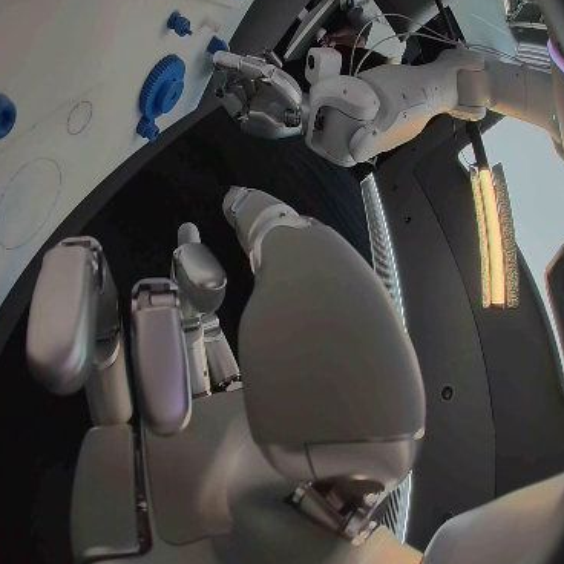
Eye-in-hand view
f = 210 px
- depth check: the blue gear located at <164, 81> vs the spot at pixel <419, 255>, which is farther
= spot at pixel <419, 255>
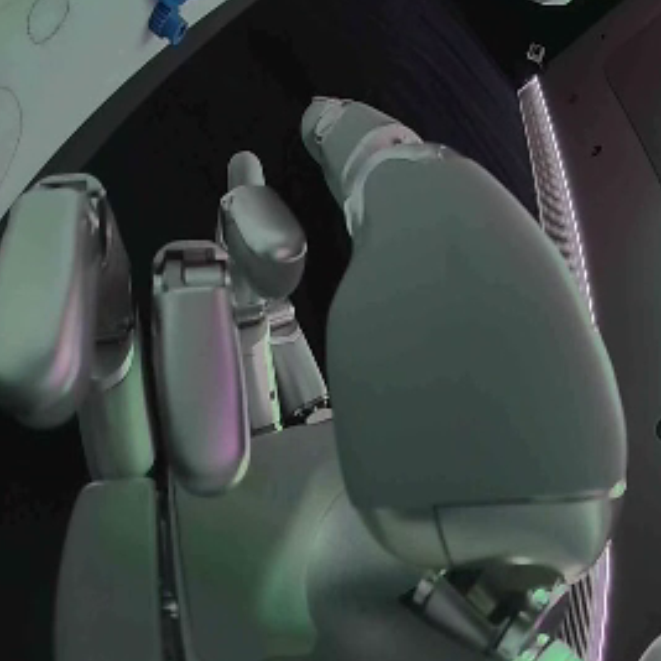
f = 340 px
- depth check: the spot at pixel <137, 38> vs the spot at pixel <563, 149>, which is farther
= spot at pixel <563, 149>
